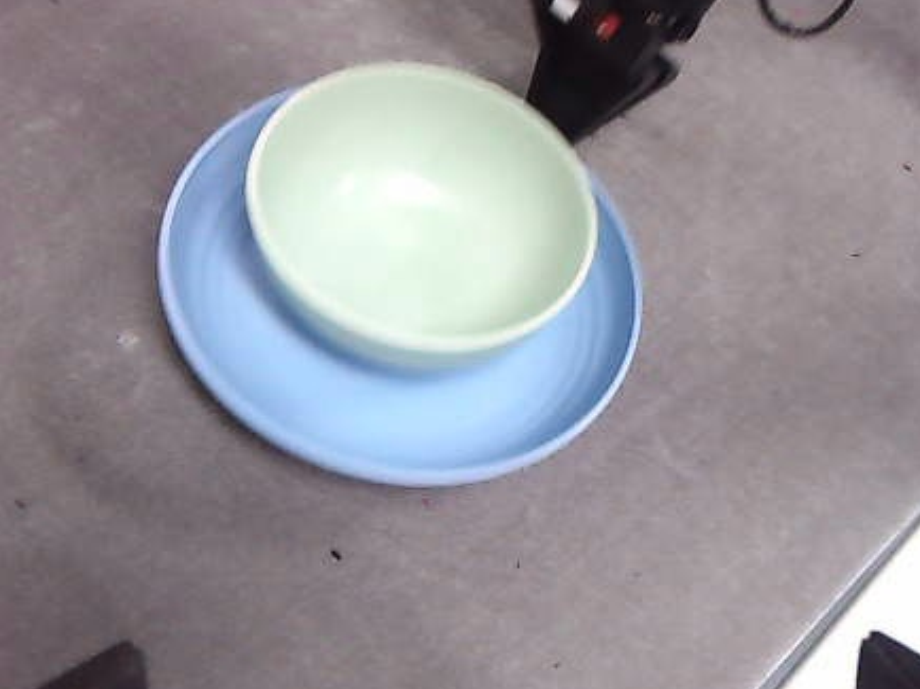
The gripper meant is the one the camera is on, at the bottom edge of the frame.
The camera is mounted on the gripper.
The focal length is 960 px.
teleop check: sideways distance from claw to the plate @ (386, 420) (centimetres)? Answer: left: 5.1 centimetres
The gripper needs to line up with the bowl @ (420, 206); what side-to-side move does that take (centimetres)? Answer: left: 4.1 centimetres
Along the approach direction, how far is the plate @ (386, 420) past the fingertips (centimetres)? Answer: 27.5 centimetres
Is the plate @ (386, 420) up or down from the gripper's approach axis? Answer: down
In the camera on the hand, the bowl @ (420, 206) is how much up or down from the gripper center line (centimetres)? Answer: up: 1.3 centimetres
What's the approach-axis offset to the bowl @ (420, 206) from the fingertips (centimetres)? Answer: 35.3 centimetres
